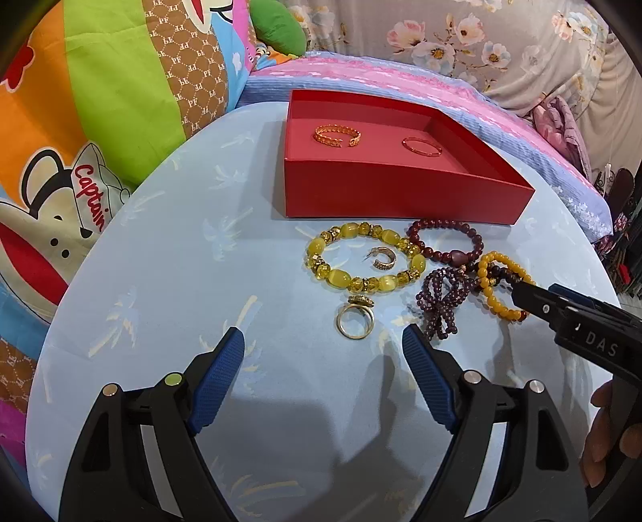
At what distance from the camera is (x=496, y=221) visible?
0.659ft

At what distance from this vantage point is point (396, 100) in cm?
31.0

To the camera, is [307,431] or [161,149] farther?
[161,149]

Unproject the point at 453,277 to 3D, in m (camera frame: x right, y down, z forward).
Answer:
(0.089, 0.011, 0.150)

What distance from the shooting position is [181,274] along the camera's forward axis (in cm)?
14.4

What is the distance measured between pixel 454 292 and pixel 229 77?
467mm

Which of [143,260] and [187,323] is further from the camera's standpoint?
[143,260]

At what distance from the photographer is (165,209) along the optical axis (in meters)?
0.182

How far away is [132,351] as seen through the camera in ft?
0.348

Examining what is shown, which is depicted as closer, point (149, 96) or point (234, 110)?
point (149, 96)

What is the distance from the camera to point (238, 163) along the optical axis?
0.234 m

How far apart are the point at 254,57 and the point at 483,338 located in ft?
2.319

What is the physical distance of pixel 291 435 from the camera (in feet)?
0.309

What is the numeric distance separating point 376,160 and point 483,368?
23.0 centimetres

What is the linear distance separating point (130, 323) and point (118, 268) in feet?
0.170

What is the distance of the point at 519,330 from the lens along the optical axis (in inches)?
5.27

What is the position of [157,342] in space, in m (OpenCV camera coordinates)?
(-0.094, 0.047, 0.114)
